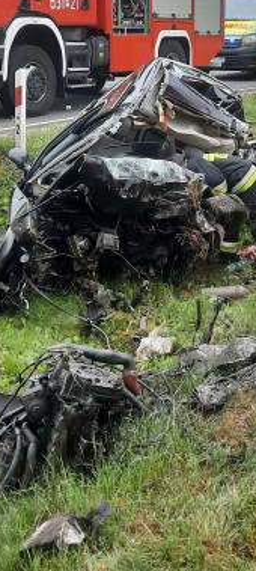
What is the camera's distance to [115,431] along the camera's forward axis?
10.6 feet

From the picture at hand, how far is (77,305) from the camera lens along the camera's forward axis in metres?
5.53

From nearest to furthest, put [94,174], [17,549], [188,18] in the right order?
[17,549]
[94,174]
[188,18]

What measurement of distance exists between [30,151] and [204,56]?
308 inches

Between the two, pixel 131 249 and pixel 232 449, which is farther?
pixel 131 249

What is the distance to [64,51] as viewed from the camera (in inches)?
420

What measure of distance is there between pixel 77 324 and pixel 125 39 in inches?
312

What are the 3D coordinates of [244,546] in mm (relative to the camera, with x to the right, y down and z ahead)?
(337, 743, 2392)

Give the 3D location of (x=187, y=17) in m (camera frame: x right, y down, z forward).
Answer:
(1.04, -4.74, 13.99)

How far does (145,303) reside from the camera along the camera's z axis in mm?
5657

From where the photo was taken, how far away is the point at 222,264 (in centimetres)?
651

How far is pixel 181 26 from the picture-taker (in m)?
13.9

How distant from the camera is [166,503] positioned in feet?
8.65

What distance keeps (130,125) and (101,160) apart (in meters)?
0.50

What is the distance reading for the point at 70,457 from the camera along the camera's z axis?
10.2 ft

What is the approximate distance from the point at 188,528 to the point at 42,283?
3336 mm

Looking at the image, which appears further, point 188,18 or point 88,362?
point 188,18

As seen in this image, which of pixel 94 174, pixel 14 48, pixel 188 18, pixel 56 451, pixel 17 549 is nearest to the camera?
pixel 17 549

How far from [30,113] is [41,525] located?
8548 millimetres

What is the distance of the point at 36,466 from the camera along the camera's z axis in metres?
3.06

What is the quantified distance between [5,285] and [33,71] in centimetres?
567

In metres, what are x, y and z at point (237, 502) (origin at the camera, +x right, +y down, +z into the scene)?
(0.34, 0.66, 2.55)

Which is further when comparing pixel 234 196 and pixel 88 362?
pixel 234 196
